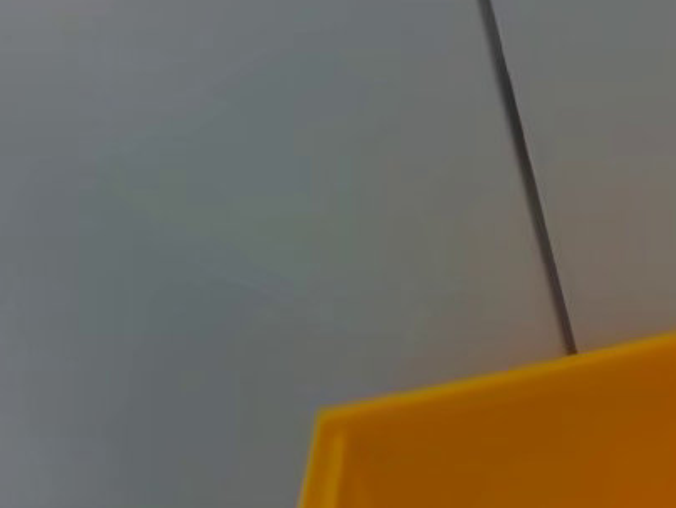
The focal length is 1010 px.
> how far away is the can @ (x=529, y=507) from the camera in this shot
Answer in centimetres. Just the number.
38.1
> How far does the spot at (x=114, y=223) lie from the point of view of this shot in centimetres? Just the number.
48.4
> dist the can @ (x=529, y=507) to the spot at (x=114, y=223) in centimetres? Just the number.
23.2
